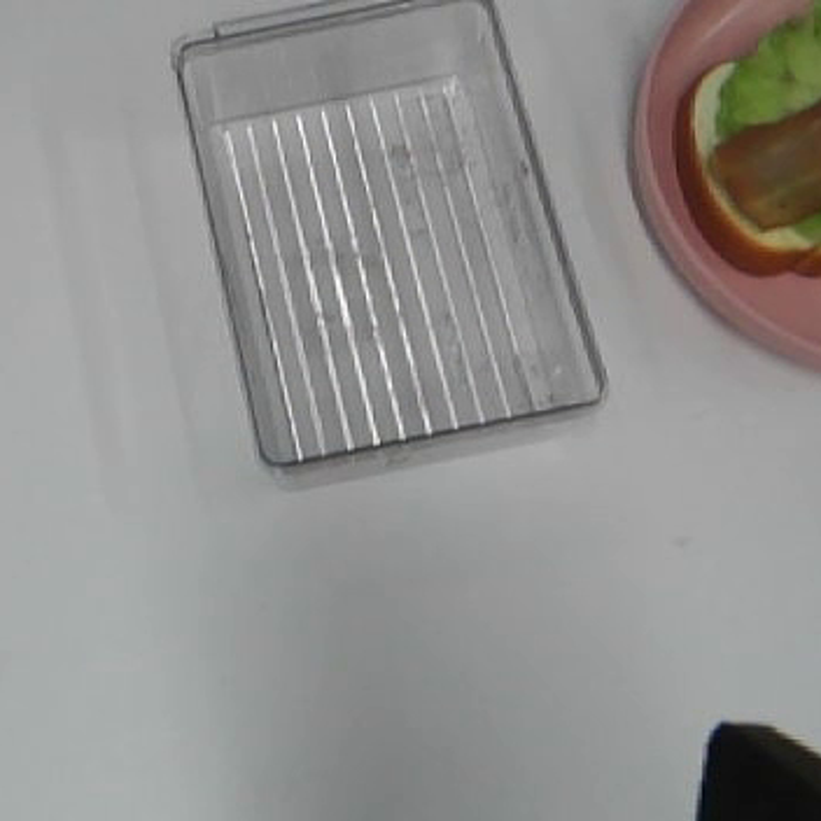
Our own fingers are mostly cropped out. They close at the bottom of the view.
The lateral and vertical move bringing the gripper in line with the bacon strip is twenty-one centimetres right and three centimetres up.
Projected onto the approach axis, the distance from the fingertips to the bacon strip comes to thirty-eight centimetres.
